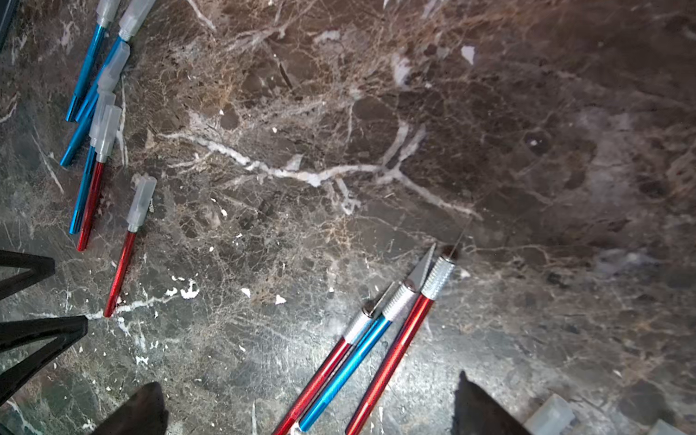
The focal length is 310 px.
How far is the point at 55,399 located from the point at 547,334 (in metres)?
0.499

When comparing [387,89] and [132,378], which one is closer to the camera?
[387,89]

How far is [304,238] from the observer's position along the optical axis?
192 mm

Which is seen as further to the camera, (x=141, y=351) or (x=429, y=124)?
(x=141, y=351)

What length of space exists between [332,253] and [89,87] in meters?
0.275

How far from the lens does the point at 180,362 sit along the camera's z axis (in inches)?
9.53

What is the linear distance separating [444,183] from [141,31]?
254mm

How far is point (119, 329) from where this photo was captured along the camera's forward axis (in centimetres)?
27.0

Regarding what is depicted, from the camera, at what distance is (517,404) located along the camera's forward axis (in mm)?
158

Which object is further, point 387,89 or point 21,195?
point 21,195

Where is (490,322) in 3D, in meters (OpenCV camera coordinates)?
(0.067, 0.047, 0.160)

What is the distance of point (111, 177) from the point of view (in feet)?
0.845

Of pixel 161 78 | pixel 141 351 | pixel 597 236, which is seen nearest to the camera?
pixel 597 236

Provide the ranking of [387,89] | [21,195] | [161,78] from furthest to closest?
[21,195] → [161,78] → [387,89]

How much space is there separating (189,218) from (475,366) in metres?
0.206

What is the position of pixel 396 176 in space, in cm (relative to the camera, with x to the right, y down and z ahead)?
(2.4, -2.0, 17.0)

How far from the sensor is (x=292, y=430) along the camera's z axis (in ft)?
0.678

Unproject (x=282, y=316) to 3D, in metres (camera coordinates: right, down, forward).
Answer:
(-0.044, 0.061, 0.202)

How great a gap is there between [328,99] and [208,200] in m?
0.111

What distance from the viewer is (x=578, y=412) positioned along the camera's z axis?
15.1 cm

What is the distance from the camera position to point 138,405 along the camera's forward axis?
7.3 centimetres

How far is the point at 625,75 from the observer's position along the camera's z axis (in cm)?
13.7

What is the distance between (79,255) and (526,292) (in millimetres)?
383
